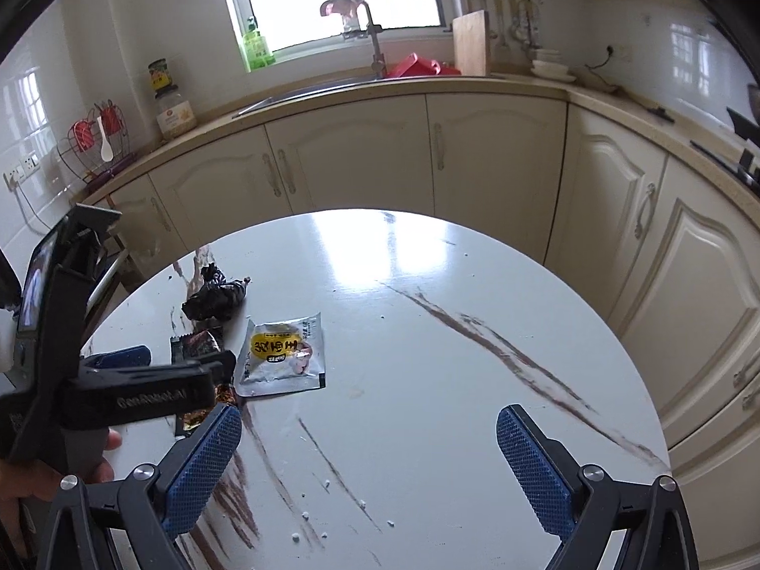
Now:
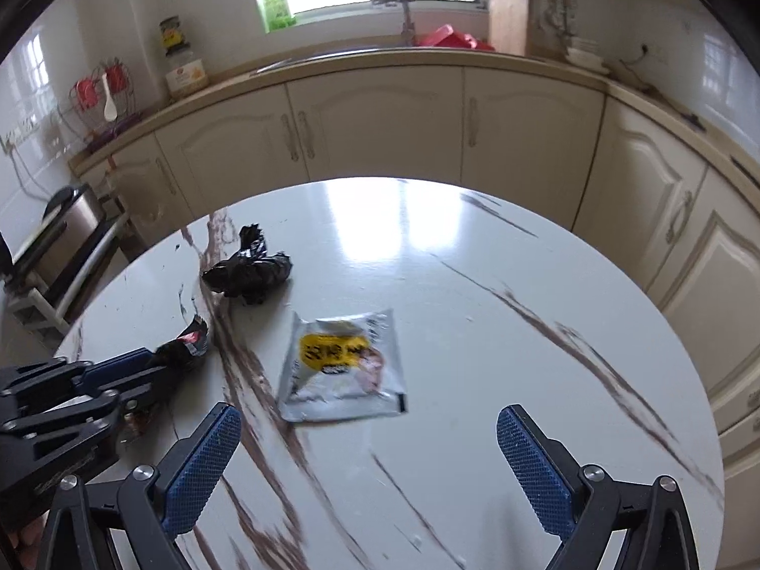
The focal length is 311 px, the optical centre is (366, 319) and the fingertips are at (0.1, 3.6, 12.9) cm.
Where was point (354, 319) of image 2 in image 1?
[292, 322]
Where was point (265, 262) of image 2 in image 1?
[228, 286]
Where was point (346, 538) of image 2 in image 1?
[276, 482]
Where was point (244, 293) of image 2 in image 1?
[216, 312]
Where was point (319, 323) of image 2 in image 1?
[266, 325]
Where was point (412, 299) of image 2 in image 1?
[339, 305]
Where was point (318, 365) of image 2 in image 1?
[264, 356]
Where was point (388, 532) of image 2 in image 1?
[306, 477]
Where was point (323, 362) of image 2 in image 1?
[268, 354]
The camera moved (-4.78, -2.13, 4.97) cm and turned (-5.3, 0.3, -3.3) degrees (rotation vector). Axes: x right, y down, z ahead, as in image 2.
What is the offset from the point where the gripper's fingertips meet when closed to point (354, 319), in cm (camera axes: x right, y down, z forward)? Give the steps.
Match in image 1: (292, 322)
Lens distortion: small
Corrected for the turn = (292, 322) rotated by (5.3, -0.3, 3.3) degrees = (291, 289)
Shift in x = 291 - 354 = -63 px
Pixels from centre = 291 - 366 = -75 px
Depth = (focal length × move right - pixels from centre × move ahead) / shift = (311 × (-4.78) - (-75) × 4.97) / (-63) = (-1486.58 - (-372.75)) / (-63) = -1113.83 / (-63) = 17.7 cm
Right of the camera = (x - centre x) × depth / focal length = (354 - 366) × 17.7 / 311 = -0.7 cm
Down from the camera = (y - centre y) × depth / focal length = (319 - 319) × 17.7 / 311 = 0.0 cm
Offset = (right, down, depth) - fingertips = (-0.7, 0.0, 17.7) - (0.1, 3.6, 12.9) = (-0.8, -3.6, 4.8) cm
Between the fingers? no
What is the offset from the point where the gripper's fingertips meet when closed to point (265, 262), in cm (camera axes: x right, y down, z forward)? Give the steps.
Match in image 1: (228, 286)
Lens distortion: too large to triangulate
Depth ≈ 18.5 cm
Right of the camera ≈ -6.3 cm
Down from the camera ≈ -3.6 cm
Offset = (right, down, depth) - fingertips = (-6.3, -3.6, 18.5) - (0.1, 3.6, 12.9) = (-6.4, -7.2, 5.6) cm
Between the fingers? no
